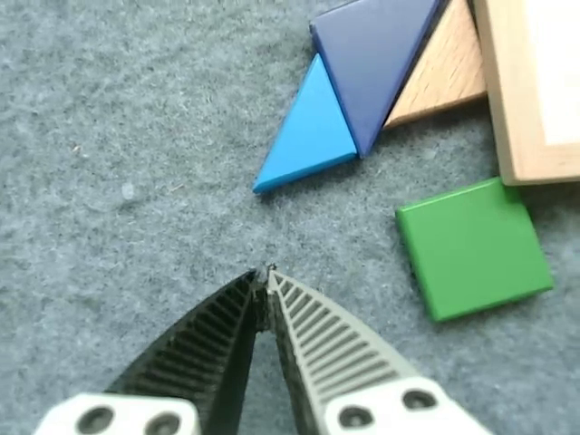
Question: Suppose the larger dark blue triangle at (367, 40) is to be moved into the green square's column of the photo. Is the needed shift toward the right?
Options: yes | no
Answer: yes

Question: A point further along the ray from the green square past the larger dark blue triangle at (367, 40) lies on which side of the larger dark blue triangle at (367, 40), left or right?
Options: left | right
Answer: left

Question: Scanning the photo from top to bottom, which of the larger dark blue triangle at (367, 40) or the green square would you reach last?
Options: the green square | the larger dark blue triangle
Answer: the green square

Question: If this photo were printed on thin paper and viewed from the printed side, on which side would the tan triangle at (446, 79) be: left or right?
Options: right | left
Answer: right

